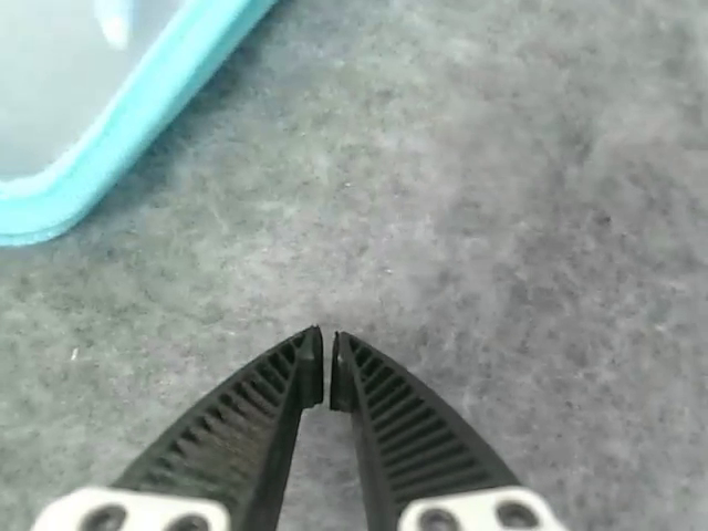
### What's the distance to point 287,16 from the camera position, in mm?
140 mm from the camera.

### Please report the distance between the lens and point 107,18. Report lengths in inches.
5.3 in, roughly.

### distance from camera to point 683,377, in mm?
It's roughly 142 mm from the lens.

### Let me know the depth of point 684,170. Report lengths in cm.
14.6 cm from the camera.

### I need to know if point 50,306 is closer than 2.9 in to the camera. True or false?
False

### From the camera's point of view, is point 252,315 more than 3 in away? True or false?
True

